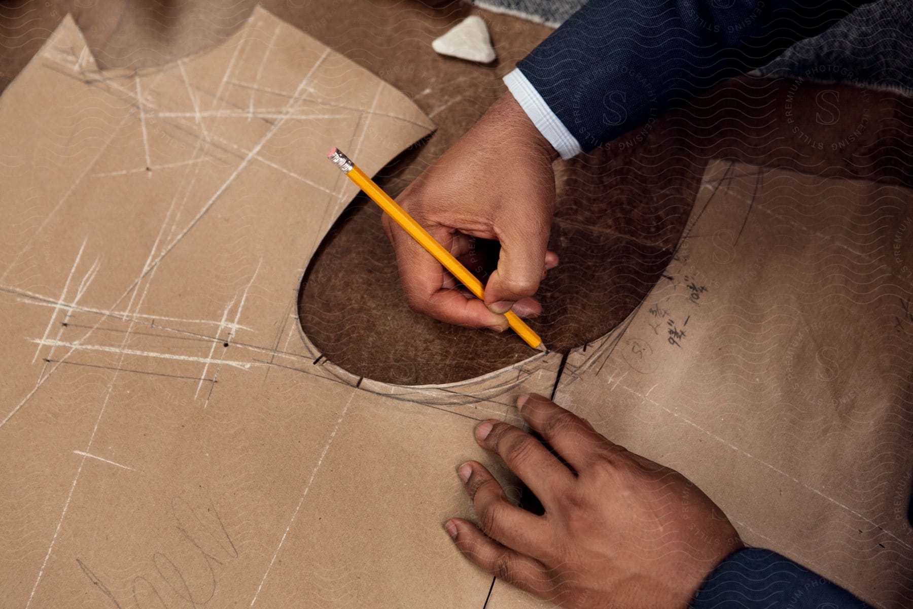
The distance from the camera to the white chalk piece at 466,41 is 53.4 centimeters.
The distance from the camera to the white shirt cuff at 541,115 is 45.5 centimeters.
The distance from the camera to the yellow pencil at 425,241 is 44.2 centimeters.
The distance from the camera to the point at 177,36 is 52.6 centimeters.
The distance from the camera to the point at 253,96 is 51.1 centimeters.
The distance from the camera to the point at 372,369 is 47.0 centimeters.
